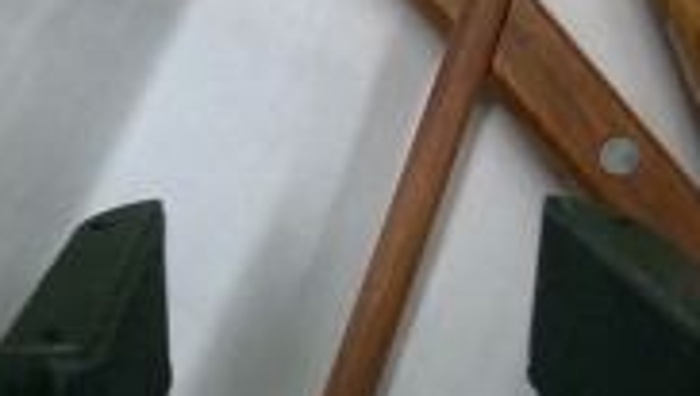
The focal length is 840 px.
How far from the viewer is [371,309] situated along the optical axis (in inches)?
5.30

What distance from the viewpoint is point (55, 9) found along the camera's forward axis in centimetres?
14.5

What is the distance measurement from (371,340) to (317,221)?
0.022 m

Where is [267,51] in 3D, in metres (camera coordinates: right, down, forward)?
(-0.015, -0.026, 0.146)

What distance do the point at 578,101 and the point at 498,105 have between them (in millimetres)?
15

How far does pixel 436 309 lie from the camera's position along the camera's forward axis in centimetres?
13.9

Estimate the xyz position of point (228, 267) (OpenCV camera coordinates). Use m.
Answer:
(-0.020, 0.012, 0.138)

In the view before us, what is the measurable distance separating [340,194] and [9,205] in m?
0.056

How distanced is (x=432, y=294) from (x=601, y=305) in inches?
2.13

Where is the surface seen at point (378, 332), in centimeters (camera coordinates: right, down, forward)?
(0.4, 2.1, 13.4)

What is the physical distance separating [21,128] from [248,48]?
1.64 inches

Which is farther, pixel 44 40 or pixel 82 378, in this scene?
pixel 44 40

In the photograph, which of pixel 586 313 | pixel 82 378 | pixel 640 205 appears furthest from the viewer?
pixel 640 205

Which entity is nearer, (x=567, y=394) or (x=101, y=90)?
(x=567, y=394)

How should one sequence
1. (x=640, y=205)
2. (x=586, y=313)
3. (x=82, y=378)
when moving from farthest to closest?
(x=640, y=205) > (x=586, y=313) > (x=82, y=378)

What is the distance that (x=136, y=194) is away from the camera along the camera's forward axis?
13.9cm

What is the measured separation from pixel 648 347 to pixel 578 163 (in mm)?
59

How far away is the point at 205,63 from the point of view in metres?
0.145

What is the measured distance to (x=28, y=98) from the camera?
0.141 metres

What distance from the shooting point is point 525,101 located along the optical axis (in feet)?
0.445

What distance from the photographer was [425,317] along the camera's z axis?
0.138 m

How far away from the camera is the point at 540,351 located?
0.330 ft
